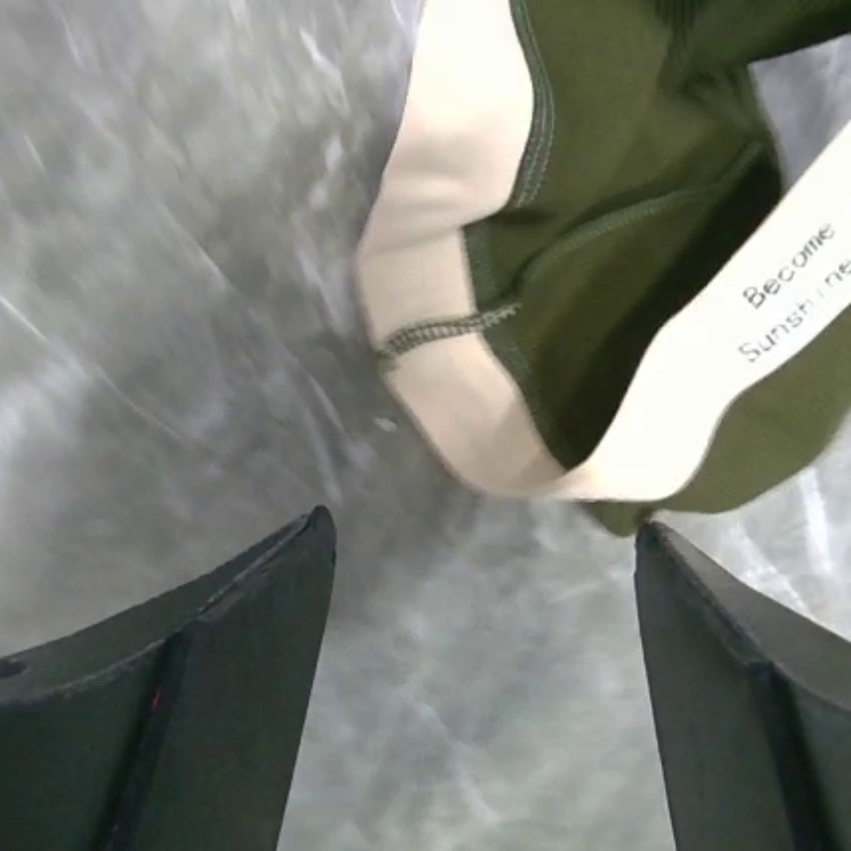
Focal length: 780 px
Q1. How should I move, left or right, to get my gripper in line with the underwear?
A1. right

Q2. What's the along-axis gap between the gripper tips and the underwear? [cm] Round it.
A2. approx. 8 cm

